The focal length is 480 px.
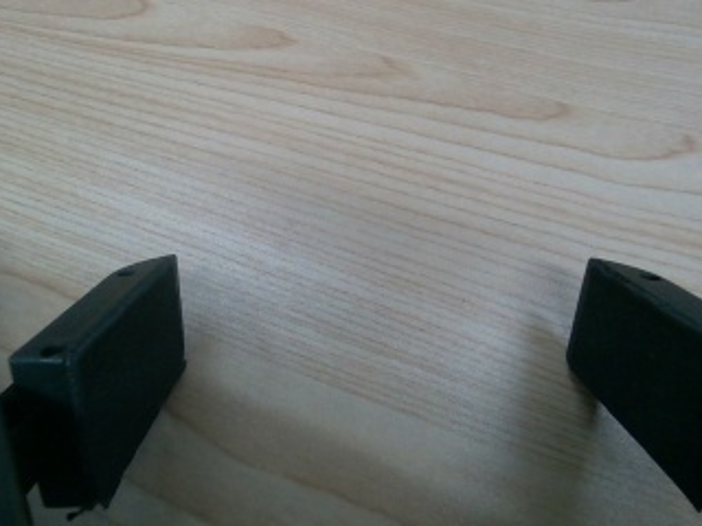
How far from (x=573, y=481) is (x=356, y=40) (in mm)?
129

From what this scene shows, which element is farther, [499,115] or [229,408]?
[499,115]

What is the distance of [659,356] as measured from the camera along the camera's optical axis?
68 mm

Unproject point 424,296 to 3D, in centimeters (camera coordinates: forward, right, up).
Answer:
(10.7, 1.6, -0.8)

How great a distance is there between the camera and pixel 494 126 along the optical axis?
0.13m

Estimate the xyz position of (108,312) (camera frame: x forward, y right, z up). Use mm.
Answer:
(66, -35, -7)

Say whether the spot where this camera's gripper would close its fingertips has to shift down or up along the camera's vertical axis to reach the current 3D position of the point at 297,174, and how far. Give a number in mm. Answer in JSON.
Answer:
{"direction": "up", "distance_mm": 31}

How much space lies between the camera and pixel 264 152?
0.12m

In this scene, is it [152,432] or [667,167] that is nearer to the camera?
[152,432]

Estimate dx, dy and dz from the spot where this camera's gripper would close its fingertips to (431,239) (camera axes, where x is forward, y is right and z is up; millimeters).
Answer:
(1, 15, 14)

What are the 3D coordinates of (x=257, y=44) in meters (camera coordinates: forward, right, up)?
(0.143, -0.028, 0.066)

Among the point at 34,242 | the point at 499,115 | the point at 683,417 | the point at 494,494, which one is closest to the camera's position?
the point at 683,417

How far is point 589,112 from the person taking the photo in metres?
0.14

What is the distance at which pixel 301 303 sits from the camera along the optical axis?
105mm

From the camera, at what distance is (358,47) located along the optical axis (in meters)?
0.14

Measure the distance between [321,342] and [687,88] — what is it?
128 mm

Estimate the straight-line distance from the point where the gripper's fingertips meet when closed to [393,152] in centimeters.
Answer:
4.0

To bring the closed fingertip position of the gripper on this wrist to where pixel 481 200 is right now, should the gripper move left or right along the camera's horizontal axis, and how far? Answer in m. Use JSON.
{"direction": "right", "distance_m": 0.029}

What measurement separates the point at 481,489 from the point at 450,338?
0.097 feet

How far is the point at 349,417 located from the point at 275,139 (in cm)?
7.4

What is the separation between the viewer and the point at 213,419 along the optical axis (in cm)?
9.3

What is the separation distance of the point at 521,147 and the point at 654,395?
0.08 meters

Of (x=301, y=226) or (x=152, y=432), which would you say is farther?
(x=301, y=226)

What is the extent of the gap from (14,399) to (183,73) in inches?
4.24

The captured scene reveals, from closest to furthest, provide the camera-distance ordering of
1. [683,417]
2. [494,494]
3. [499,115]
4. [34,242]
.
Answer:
[683,417] < [494,494] < [34,242] < [499,115]

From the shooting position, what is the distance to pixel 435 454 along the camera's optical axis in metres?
0.09

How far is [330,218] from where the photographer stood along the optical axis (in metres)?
0.12
